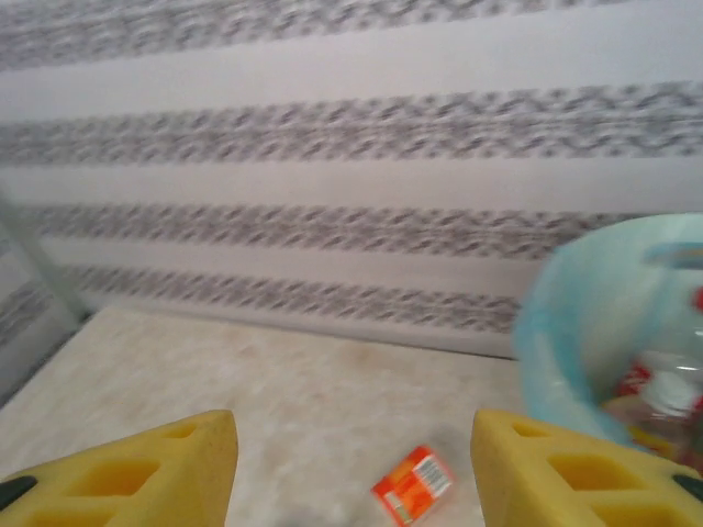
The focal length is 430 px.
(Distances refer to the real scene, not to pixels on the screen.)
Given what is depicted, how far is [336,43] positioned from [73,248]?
621mm

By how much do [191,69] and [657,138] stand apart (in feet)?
1.597

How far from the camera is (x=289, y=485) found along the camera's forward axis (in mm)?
525

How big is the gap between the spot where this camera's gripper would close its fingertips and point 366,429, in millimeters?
506

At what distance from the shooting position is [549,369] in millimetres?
253

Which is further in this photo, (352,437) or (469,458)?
(352,437)

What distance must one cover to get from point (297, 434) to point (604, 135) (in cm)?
50.0

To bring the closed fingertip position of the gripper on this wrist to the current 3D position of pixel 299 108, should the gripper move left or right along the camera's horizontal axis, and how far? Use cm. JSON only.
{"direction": "left", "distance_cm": 5.9}

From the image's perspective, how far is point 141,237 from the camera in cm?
69.6

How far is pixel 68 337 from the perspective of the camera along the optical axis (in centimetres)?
86.6

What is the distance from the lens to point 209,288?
73.1 cm

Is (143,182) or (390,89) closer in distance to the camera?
(390,89)

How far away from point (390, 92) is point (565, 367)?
1.036 feet

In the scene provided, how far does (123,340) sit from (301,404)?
380 millimetres

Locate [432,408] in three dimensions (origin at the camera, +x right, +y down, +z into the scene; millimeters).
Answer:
(107, 188, 575)

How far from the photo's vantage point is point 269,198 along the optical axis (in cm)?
57.4

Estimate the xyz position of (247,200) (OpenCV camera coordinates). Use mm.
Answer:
(-141, -92, 587)

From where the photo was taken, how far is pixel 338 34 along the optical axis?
0.420 metres

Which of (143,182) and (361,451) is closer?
(361,451)

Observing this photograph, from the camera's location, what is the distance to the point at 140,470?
2.79 inches

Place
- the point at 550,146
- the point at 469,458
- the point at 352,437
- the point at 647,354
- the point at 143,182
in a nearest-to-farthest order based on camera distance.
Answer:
1. the point at 647,354
2. the point at 550,146
3. the point at 469,458
4. the point at 352,437
5. the point at 143,182

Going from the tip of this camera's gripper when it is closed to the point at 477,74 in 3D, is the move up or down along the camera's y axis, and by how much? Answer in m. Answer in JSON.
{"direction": "up", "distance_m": 0.220}

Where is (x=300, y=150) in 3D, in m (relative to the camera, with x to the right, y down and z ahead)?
(-0.061, -0.140, 0.516)

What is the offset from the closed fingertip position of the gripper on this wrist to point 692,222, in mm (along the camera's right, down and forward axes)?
(274, -72, 250)

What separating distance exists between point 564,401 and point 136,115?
0.566 metres

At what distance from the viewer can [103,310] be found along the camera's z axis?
33.48 inches

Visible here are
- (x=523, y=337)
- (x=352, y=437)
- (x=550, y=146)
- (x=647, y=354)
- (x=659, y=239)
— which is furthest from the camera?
(x=352, y=437)
